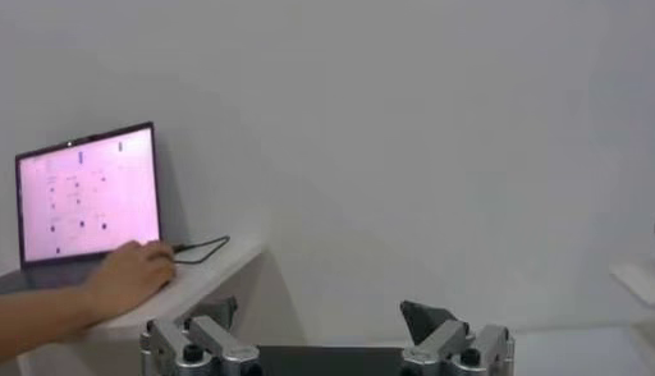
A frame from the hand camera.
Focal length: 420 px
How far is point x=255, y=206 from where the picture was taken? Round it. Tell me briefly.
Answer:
Point x=255, y=206 sits about 0.78 m away.
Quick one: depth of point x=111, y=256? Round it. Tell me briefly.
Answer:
0.53 m from the camera.
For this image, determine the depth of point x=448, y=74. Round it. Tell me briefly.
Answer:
Roughly 0.67 m from the viewpoint.
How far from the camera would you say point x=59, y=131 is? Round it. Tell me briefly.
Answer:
Close to 0.88 m.
